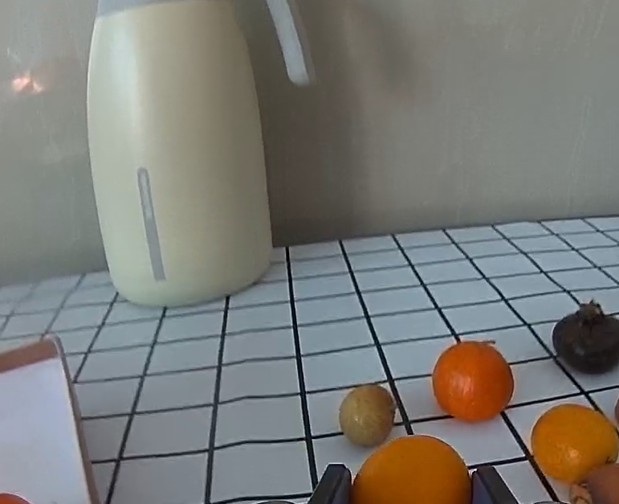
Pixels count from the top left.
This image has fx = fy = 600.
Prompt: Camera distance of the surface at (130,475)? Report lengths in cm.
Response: 26.4 cm

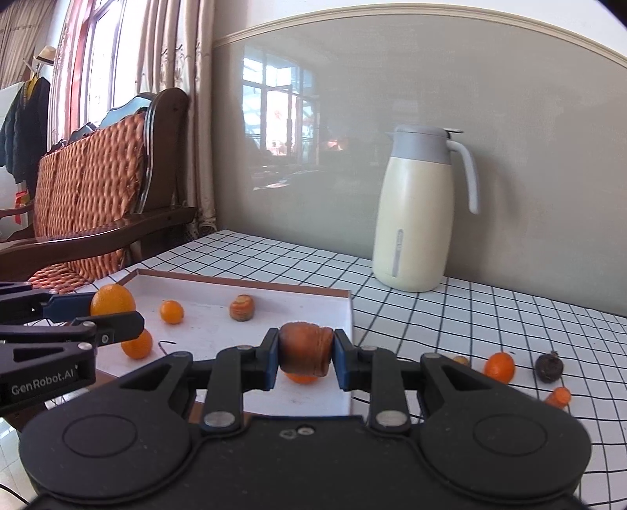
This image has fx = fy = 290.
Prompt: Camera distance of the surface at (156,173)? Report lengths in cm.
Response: 66.7 cm

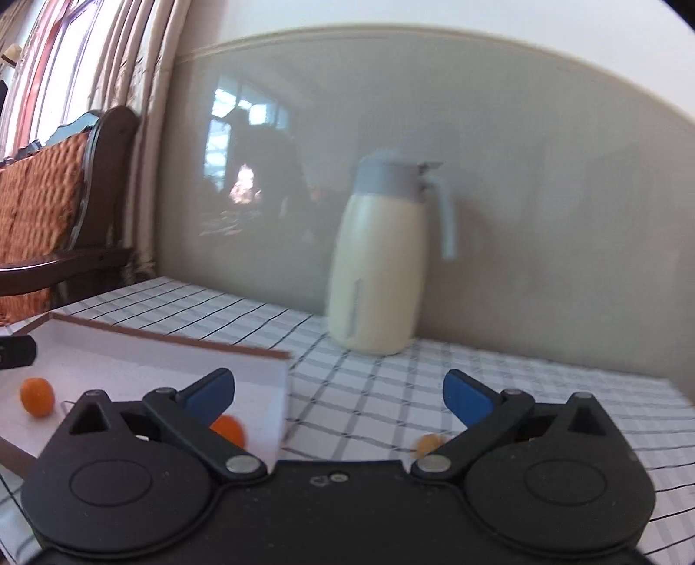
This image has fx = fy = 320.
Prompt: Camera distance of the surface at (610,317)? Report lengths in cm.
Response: 45.5 cm

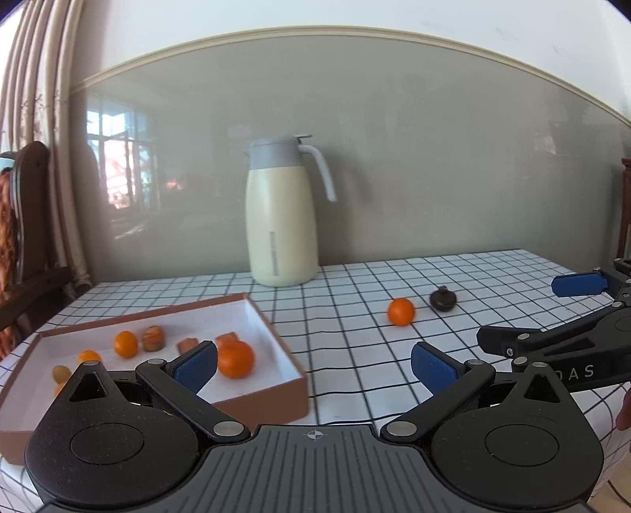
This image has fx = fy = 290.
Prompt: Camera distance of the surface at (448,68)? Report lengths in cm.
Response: 56.6 cm

